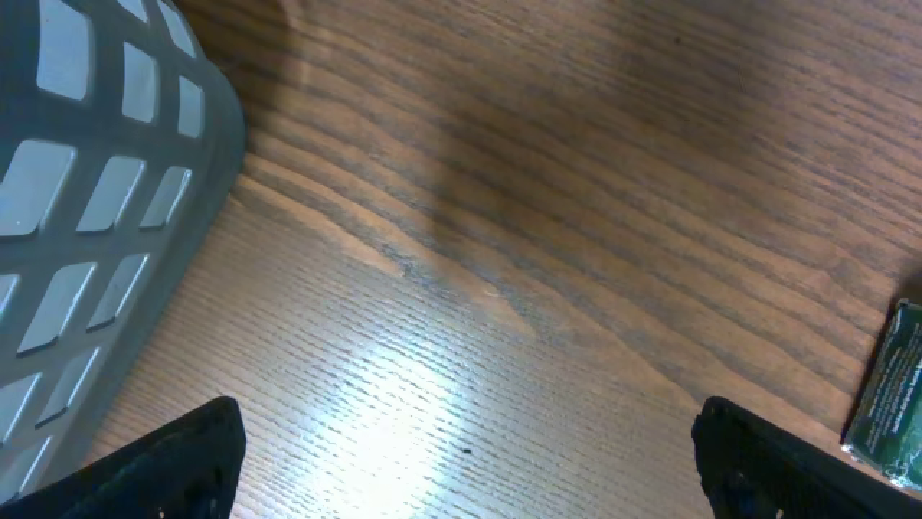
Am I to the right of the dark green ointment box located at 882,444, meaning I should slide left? No
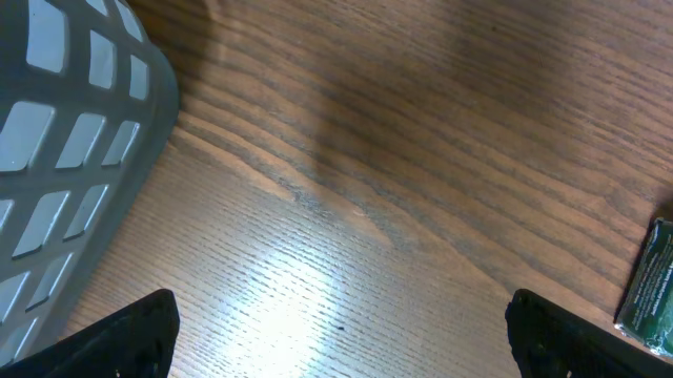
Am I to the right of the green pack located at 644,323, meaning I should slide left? No
